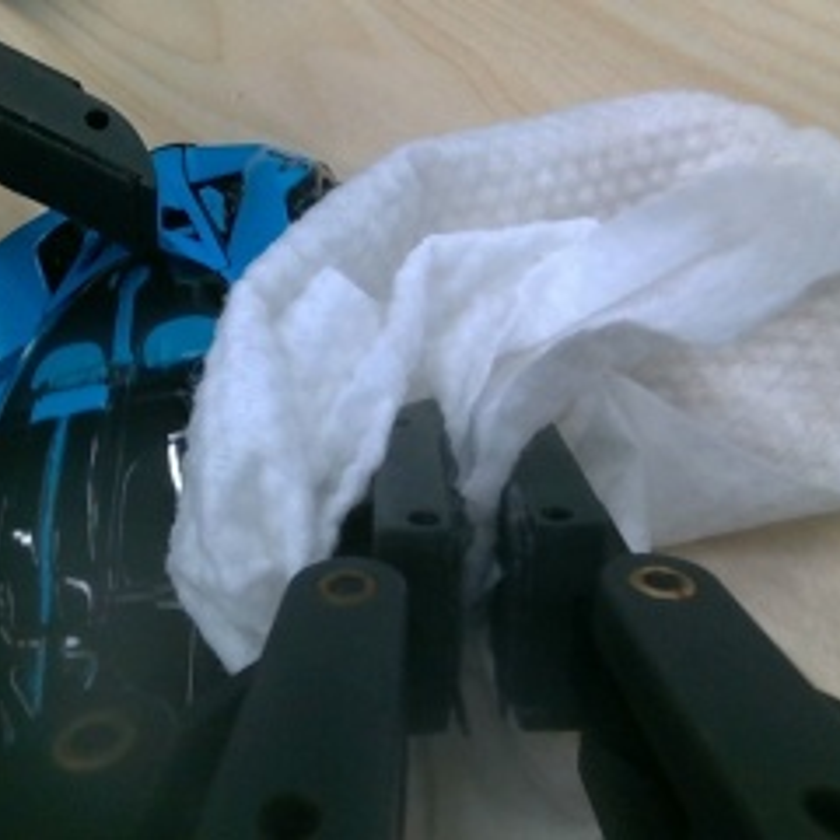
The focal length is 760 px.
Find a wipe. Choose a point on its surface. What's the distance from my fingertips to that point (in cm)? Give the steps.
Where the fingertips would meet: pixel (451, 463), depth ≈ 11.2 cm
Wipe: pixel (785, 313), depth ≈ 9.4 cm
Ahead = object depth - fingertip depth = 9.4 - 11.2 = -1.8 cm
Right of the fingertips ≈ 4.0 cm
Down from the fingertips ≈ -2.0 cm
Total distance = √(ahead² + right² + down²) = √((-1.8)² + 4.0² + (-2.0)²) = 4.8 cm
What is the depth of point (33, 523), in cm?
9.1
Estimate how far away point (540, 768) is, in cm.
8.0
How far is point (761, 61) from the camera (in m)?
0.129
